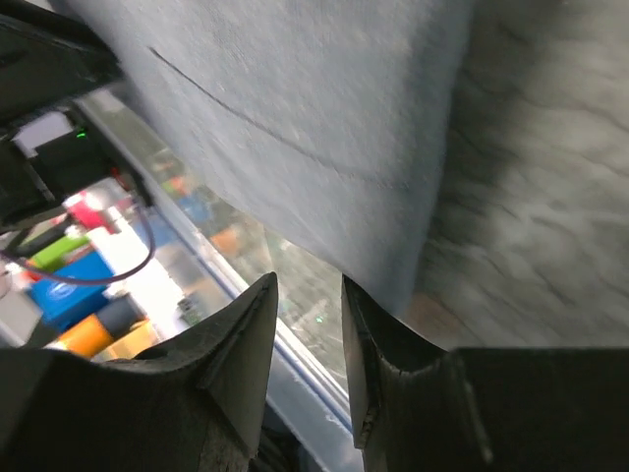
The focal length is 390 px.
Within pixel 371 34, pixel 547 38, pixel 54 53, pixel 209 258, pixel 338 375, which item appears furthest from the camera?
pixel 209 258

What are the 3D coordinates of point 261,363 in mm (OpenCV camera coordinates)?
(-17, 36, 109)

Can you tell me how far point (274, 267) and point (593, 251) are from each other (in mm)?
175

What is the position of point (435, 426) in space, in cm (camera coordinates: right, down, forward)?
(1.0, 1.7, 3.4)

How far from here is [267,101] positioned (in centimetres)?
11.9

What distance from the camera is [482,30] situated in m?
0.062

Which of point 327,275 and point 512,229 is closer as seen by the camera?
point 512,229

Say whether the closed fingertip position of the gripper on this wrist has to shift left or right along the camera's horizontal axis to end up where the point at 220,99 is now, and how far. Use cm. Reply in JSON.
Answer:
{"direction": "left", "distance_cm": 3.2}

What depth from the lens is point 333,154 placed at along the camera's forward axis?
110 mm

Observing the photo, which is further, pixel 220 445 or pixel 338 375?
pixel 338 375

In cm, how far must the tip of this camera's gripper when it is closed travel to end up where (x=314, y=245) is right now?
1.5

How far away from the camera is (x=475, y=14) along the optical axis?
61 millimetres

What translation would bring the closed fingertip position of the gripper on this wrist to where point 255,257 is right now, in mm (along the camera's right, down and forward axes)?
(-37, -4, 95)

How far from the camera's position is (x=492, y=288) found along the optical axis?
0.094 m

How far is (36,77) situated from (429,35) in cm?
17.5

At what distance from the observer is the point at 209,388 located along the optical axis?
2.37 inches

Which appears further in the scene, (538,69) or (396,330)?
(396,330)

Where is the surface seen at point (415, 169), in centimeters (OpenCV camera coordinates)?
(2.2, -1.5, 9.0)

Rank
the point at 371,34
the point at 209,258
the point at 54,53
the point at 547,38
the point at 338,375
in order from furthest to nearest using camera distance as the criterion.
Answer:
1. the point at 209,258
2. the point at 338,375
3. the point at 54,53
4. the point at 371,34
5. the point at 547,38

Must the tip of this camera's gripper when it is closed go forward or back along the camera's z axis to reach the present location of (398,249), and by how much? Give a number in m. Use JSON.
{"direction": "back", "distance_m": 0.036}

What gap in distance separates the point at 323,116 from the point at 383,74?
1.06 inches

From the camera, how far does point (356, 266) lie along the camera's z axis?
137mm

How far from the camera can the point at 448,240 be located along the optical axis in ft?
0.318

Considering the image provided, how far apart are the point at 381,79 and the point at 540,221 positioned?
43 millimetres

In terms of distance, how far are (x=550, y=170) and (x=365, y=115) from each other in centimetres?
4.2

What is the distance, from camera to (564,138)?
61 millimetres

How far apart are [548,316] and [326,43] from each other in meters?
0.079
